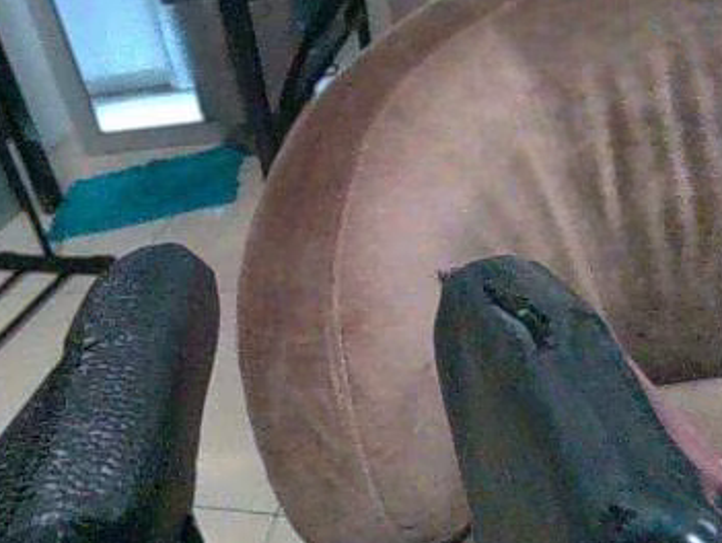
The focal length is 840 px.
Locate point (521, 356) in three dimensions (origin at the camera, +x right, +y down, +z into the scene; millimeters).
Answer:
(14, 8, 78)

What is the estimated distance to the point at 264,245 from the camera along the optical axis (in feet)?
1.992

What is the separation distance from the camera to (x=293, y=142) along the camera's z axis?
0.662 meters

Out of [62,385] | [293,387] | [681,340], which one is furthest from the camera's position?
[681,340]

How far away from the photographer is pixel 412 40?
70.0 centimetres

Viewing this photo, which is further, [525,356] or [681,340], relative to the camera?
[681,340]

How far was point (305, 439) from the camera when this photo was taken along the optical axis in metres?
0.577

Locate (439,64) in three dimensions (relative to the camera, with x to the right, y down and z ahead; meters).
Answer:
(0.061, -0.165, 0.674)

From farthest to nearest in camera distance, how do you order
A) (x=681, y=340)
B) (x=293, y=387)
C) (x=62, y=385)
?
(x=681, y=340) > (x=293, y=387) > (x=62, y=385)

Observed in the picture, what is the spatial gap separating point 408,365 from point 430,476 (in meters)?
0.082

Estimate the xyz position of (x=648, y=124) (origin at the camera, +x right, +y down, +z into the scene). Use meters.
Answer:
(0.223, -0.116, 0.685)

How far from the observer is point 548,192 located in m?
0.681

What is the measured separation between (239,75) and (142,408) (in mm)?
999

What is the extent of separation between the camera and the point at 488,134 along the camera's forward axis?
66.3cm

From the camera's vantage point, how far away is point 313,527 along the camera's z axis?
2.005 feet

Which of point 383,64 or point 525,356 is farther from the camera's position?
point 383,64

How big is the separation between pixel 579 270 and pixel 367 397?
22.7 cm

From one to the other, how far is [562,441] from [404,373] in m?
0.523

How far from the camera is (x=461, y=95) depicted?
2.180ft

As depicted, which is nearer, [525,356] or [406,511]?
[525,356]

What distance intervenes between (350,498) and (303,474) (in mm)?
37

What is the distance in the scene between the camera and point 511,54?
0.683 metres
